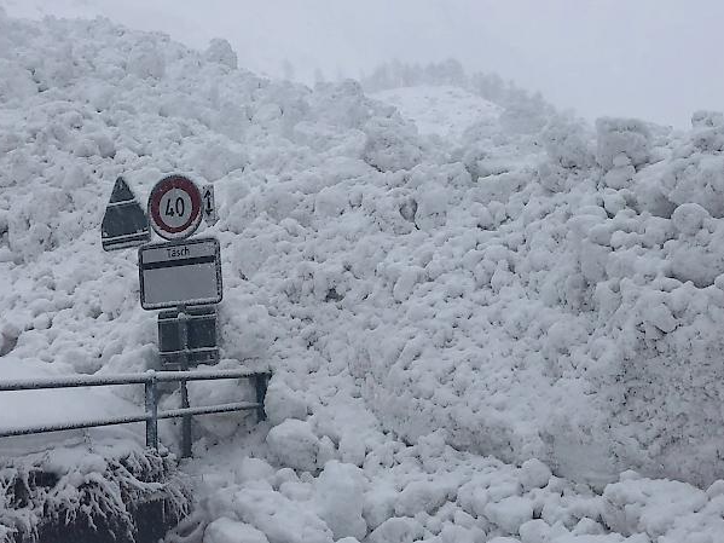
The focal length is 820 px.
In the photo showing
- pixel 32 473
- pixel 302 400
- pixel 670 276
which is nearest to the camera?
pixel 32 473

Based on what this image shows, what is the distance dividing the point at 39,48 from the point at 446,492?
37.0 ft

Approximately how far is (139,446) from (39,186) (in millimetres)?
5766

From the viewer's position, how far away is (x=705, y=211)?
598 centimetres

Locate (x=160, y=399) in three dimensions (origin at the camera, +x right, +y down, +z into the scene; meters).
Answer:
(-1.77, 1.12, 7.18)

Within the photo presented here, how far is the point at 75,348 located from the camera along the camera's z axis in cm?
797

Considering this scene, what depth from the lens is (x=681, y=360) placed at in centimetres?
559

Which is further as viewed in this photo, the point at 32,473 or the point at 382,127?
the point at 382,127

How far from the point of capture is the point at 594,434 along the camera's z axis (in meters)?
5.79

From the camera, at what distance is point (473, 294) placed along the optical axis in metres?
7.28

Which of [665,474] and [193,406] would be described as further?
[193,406]

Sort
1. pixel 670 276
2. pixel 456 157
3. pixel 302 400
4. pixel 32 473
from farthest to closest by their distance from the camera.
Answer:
pixel 456 157
pixel 302 400
pixel 670 276
pixel 32 473

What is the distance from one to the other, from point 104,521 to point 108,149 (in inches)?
283

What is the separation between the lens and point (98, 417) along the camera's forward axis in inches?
211

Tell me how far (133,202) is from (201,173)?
384 cm

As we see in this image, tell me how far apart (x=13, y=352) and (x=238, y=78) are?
802cm

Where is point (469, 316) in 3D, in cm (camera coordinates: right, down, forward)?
(94, 39, 713)

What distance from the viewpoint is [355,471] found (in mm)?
6242

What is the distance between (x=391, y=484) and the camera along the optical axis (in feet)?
20.4

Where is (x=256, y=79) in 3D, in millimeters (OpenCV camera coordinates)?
(-1905, -3481, 14827)

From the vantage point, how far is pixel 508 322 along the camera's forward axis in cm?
688

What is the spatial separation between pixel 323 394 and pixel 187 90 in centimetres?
811

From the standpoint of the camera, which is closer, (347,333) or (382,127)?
(347,333)
